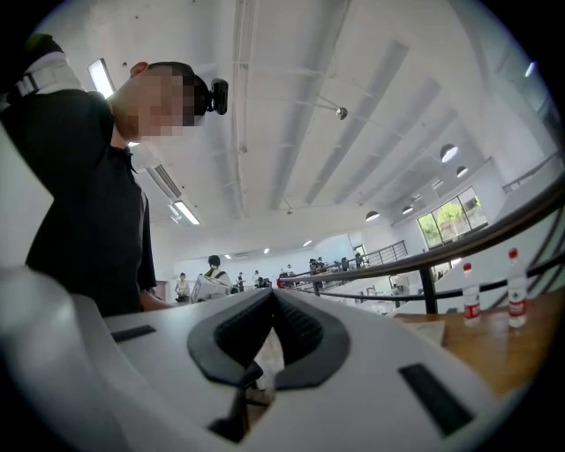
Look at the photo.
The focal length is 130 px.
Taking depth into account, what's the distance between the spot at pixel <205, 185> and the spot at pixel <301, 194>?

Measured in 3D, the distance from the spot at pixel <205, 185> to the spot at pixel <301, 194> is 10.4 feet.

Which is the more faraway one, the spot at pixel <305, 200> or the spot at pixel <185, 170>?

Between the spot at pixel <305, 200> and the spot at pixel <185, 170>, the greater distance from the camera belongs to the spot at pixel <305, 200>.

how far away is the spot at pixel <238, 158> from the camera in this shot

The spot at pixel <238, 158> appears at a camera distance of 8.2 feet.

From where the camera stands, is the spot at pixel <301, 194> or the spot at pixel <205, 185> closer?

For the spot at pixel <301, 194> versus the spot at pixel <205, 185>, closer to the camera is the spot at pixel <205, 185>.

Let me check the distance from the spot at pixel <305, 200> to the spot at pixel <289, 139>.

Taking depth into account, the spot at pixel <305, 200> and the spot at pixel <289, 139> are 9.2 feet apart.

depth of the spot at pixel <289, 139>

In camera coordinates, the spot at pixel <289, 139> has a depth of 8.5 feet.

